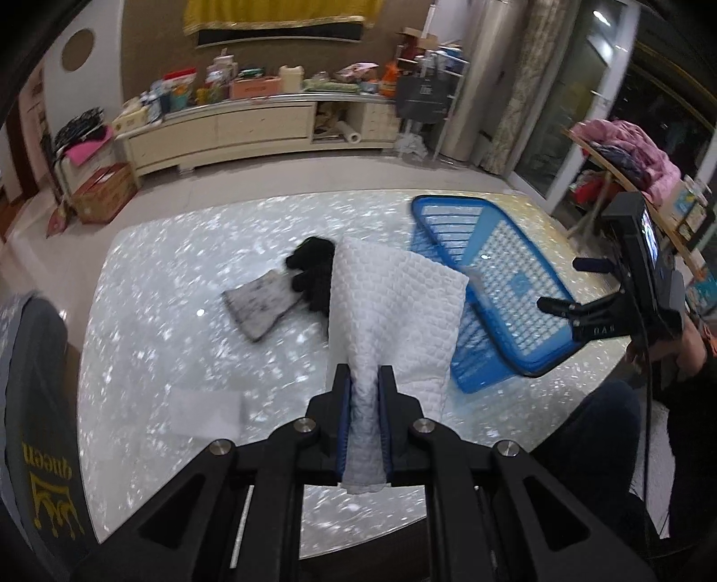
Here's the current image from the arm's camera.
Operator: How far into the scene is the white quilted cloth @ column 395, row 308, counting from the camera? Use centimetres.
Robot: 11.5 centimetres
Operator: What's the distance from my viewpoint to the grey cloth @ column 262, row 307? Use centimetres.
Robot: 34.7 centimetres
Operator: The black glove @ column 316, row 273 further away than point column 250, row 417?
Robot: yes
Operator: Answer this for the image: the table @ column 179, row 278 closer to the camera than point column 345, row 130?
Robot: yes
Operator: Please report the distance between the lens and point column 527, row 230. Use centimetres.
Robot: 62.3 centimetres
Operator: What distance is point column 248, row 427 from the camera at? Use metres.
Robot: 0.264 metres
